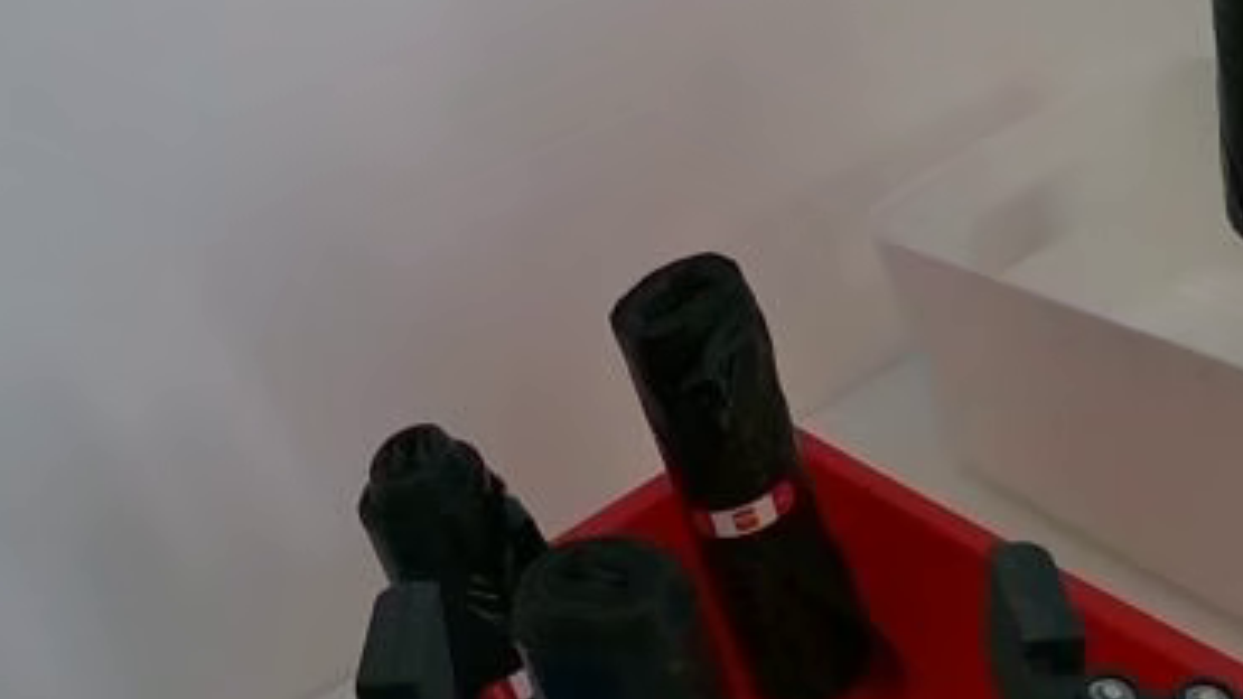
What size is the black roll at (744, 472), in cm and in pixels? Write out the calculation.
True size: about 15.7 cm
Endpoints: (665, 266), (832, 698)
Apparent size = sqrt((832 - 665)^2 + (698 - 266)^2) = 463 px
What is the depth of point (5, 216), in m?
0.45
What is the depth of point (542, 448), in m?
0.57
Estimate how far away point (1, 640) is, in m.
0.47
